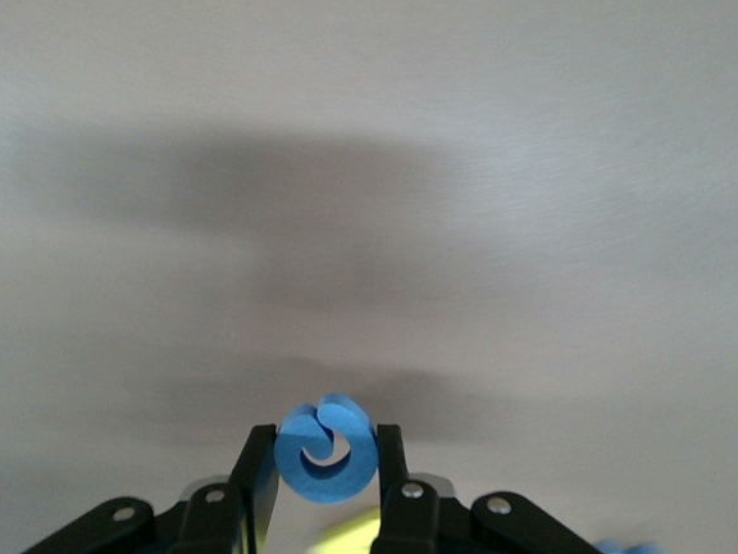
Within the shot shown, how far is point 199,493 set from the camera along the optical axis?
0.118m

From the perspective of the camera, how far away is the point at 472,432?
0.625 feet

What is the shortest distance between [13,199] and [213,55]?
9.1 cm

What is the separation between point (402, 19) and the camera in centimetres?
16.3

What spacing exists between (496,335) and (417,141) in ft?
0.247

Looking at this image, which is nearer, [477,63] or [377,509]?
[477,63]

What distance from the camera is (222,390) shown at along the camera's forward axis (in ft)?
0.621

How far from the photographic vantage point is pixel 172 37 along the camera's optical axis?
0.543 ft

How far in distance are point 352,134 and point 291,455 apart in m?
0.106

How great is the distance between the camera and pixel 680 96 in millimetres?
166

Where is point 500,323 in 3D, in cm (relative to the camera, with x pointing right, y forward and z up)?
(4.8, 18.2, -1.7)

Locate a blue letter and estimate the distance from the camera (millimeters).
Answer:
(326, 455), 145 millimeters

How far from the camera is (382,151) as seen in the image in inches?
6.76

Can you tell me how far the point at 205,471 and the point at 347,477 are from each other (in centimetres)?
8.0

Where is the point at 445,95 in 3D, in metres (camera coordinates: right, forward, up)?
(0.026, 0.168, 0.062)

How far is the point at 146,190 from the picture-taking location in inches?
6.91

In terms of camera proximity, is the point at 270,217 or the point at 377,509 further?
the point at 377,509

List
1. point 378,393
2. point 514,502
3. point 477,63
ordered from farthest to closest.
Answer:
point 378,393, point 477,63, point 514,502
